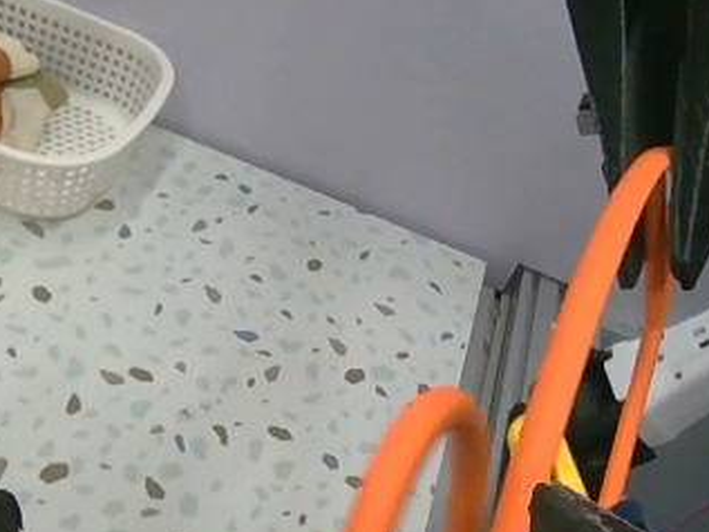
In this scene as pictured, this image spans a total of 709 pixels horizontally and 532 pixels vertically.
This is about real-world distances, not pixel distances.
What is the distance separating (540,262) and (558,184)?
9.5 cm

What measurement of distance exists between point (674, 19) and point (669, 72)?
17 millimetres

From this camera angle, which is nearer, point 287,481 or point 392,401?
point 287,481

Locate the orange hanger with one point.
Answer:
[571,372]

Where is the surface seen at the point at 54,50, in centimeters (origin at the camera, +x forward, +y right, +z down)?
(89.2, -30.3, -21.6)

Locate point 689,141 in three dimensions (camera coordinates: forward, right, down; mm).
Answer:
(276, 103, -37)

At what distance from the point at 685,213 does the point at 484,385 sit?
54.3cm

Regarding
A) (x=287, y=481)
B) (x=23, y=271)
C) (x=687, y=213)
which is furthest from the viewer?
(x=23, y=271)

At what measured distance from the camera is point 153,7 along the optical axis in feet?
2.84

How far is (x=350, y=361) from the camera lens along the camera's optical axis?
766 millimetres

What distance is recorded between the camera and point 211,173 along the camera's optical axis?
899 mm

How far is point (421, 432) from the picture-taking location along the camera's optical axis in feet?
0.41

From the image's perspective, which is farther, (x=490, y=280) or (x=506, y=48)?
(x=490, y=280)

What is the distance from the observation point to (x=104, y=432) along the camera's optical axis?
0.63 meters

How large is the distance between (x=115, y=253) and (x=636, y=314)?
0.53 m

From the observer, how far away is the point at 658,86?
0.30m

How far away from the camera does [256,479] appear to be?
64.5 cm

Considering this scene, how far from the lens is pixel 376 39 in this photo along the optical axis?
82.8 cm
